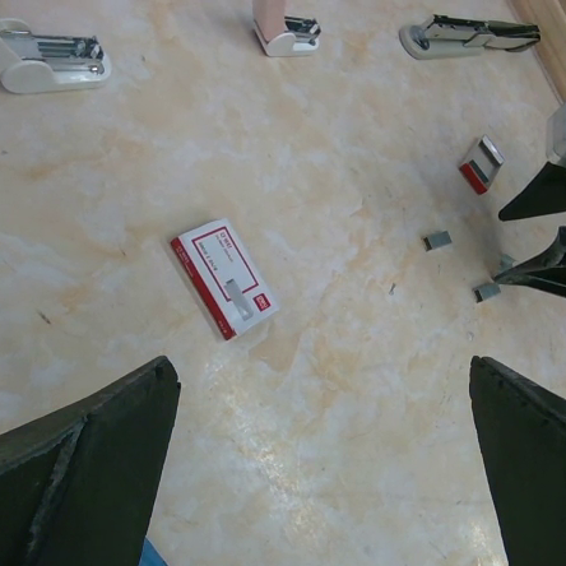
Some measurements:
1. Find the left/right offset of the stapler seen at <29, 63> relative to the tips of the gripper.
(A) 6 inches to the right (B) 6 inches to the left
(B) 6 inches to the left
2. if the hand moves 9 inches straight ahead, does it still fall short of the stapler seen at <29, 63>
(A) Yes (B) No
(B) No
